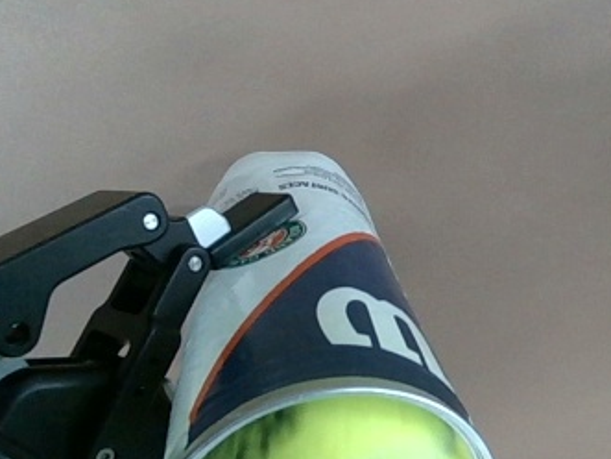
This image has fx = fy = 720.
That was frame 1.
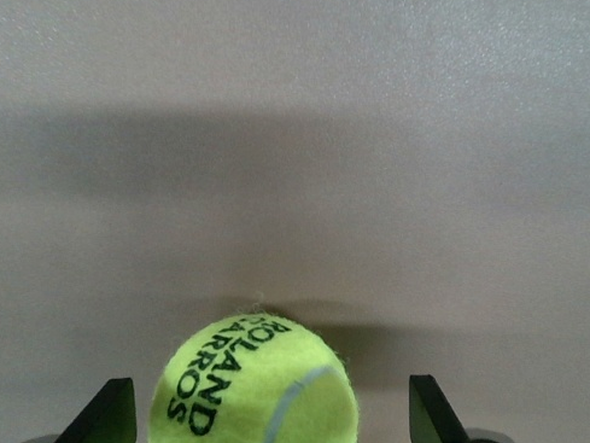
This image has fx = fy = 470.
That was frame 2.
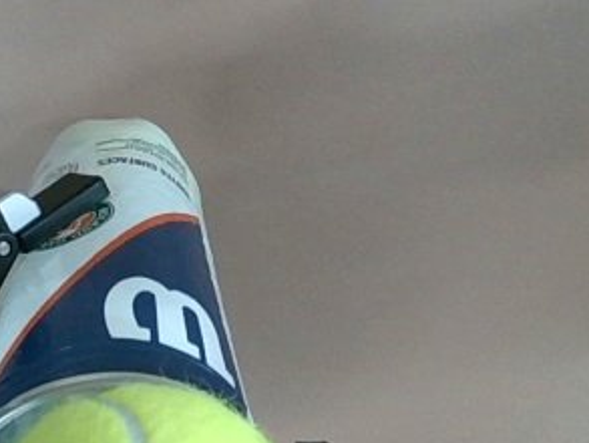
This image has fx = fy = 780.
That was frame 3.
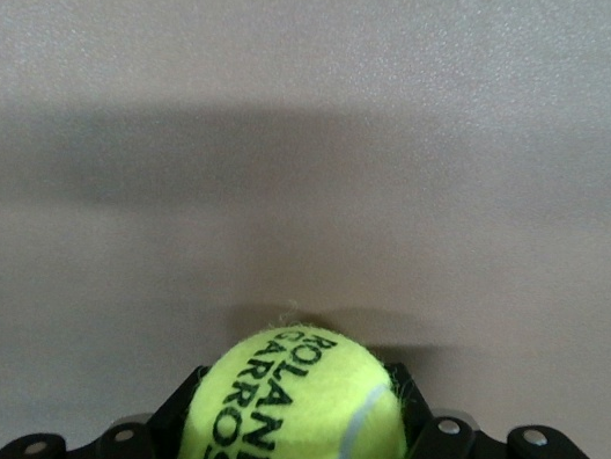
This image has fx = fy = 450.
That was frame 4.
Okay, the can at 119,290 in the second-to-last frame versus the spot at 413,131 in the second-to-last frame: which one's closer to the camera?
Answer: can at 119,290 in the second-to-last frame
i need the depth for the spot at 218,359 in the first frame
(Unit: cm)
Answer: 19.7
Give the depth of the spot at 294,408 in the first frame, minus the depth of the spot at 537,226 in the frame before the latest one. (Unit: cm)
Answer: -25.2
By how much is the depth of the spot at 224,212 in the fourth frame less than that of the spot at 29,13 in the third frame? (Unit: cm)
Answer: 24.7
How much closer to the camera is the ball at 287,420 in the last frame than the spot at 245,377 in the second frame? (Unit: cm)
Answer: 2.5
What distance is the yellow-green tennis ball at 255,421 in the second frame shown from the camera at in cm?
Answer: 11.6
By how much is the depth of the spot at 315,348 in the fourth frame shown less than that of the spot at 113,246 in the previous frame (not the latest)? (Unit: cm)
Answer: 10.3
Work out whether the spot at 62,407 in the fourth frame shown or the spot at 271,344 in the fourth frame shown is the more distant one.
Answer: spot at 62,407 in the fourth frame shown
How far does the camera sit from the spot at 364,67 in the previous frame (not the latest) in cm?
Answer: 40.8
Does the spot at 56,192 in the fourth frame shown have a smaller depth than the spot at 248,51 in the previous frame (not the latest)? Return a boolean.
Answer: true
